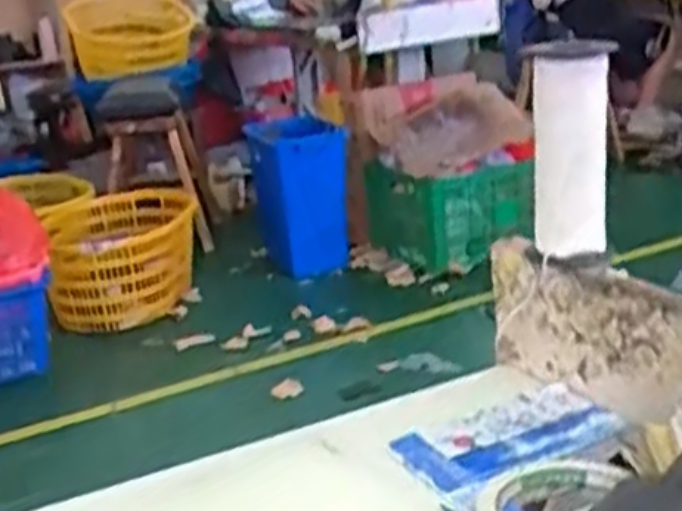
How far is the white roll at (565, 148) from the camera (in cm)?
67.4
